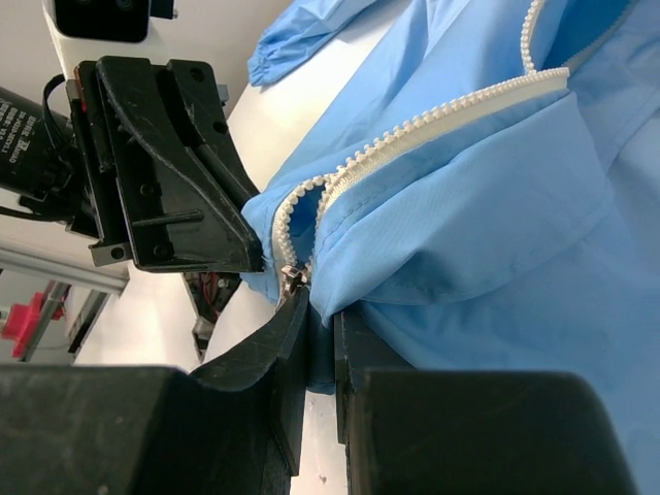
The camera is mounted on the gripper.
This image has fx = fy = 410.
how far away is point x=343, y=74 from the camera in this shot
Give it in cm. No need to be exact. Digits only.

46

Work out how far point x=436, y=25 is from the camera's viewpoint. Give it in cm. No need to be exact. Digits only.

34

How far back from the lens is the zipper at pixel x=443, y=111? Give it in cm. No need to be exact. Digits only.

13

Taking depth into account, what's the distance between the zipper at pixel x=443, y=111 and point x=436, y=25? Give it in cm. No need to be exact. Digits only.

25

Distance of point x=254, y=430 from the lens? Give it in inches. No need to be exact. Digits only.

2

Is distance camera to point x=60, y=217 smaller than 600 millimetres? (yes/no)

Yes.

